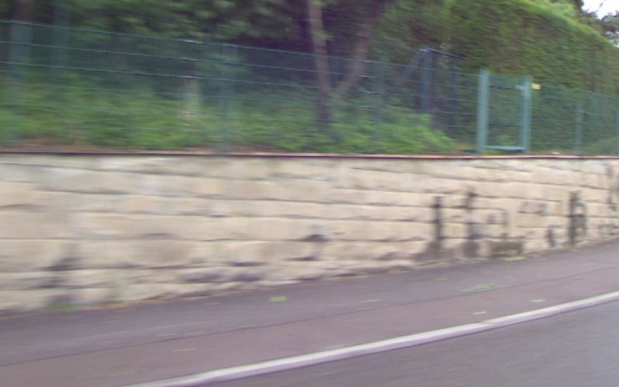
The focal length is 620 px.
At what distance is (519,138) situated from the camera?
10700 mm

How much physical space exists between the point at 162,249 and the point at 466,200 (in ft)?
16.4

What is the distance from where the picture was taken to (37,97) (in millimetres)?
7674

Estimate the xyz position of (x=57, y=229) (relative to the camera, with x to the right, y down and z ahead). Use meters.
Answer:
(-2.62, 0.36, 6.62)

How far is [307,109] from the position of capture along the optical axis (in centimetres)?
945

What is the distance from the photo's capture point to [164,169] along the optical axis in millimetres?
7176

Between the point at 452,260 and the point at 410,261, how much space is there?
0.74 metres

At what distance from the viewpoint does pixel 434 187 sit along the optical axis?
30.8 ft

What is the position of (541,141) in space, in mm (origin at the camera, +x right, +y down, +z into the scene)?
(4608, -986, 12134)

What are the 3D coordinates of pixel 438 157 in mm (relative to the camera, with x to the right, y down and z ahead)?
(1979, -540, 9446)

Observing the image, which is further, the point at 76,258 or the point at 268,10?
the point at 268,10

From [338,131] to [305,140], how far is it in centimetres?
63

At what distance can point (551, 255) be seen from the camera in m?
9.86

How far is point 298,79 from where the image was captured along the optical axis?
11149mm

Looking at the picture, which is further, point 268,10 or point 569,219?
point 569,219

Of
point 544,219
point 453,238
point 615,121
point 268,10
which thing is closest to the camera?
point 268,10

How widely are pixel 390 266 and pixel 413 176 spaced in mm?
1327

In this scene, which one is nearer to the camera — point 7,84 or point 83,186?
point 83,186

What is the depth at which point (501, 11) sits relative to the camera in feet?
36.8

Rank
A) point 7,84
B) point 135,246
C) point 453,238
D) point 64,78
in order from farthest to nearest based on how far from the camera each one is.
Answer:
point 453,238, point 64,78, point 7,84, point 135,246

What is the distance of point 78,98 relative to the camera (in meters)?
7.30

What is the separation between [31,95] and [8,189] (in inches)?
66.9

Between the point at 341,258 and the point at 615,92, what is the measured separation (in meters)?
10.3
